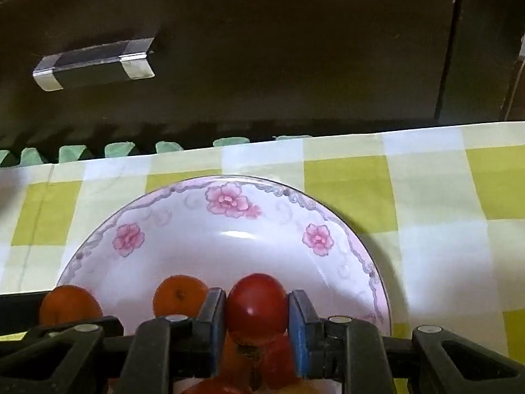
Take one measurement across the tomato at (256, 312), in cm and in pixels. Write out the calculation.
True size ≈ 2.4 cm
Opposite edges: (256, 273), (256, 345)
Apparent size = 345 − 273 = 72 px
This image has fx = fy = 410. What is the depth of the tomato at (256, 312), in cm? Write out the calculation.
Depth = focal length × true size / apparent size = 410 × 2.4 / 72 = 13.7 cm
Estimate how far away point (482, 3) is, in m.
0.183
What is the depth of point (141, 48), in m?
0.230
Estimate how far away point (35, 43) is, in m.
0.240
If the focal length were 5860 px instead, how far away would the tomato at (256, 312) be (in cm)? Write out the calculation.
Depth = focal length × true size / apparent size = 5860 × 2.4 / 72 = 195.3 cm
